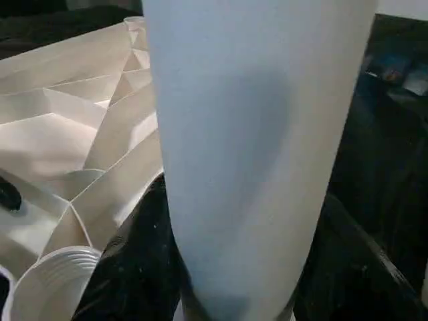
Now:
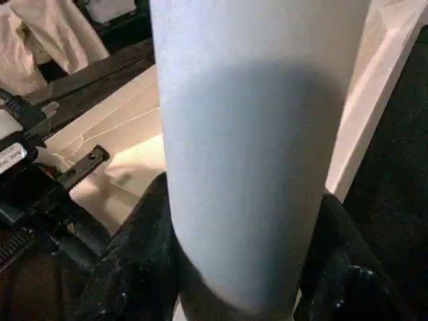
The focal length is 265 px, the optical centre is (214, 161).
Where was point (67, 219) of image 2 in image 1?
out of view
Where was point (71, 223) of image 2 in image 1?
out of view
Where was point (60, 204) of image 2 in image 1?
out of view
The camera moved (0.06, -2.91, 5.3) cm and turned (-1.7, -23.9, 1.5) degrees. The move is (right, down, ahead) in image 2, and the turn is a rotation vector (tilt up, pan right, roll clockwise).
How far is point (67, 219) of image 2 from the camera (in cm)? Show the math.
Match in image 1: out of view, so can't triangulate
Depth by eye ≈ 19.6 cm
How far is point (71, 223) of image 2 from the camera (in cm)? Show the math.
Match in image 1: out of view, so can't triangulate
Depth by eye ≈ 19.7 cm
